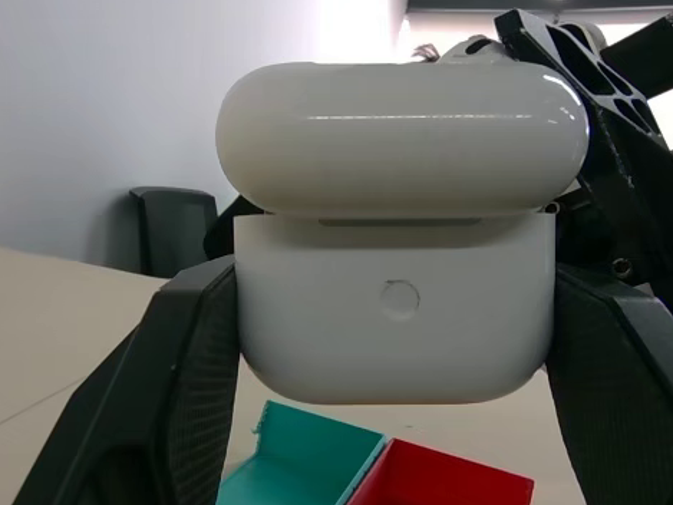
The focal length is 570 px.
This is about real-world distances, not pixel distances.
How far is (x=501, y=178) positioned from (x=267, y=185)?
0.104 ft

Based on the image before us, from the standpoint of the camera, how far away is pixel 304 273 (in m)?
0.086

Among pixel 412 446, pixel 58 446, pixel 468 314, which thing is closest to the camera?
pixel 58 446

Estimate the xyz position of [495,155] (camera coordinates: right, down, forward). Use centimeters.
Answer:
(2.1, -1.3, 7.3)

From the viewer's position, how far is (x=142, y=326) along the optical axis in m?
0.073

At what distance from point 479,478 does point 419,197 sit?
26.1 cm

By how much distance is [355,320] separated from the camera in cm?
8.7

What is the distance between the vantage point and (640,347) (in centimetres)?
6.5

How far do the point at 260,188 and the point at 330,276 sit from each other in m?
0.017

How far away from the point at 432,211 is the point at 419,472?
0.877ft

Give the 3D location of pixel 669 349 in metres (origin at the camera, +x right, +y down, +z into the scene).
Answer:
(0.039, 0.011, 0.064)

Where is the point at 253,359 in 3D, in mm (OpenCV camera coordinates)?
(-13, 17, 91)

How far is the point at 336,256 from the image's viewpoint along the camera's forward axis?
87mm

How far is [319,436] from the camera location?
347mm

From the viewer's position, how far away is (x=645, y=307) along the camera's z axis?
0.073 metres

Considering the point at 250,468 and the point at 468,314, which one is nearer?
the point at 468,314

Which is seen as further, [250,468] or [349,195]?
[250,468]

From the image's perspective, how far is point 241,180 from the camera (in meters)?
0.079

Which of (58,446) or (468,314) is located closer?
(58,446)

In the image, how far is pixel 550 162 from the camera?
74 millimetres

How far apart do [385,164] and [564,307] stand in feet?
0.123

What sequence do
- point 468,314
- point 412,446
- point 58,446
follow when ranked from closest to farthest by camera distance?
point 58,446 < point 468,314 < point 412,446
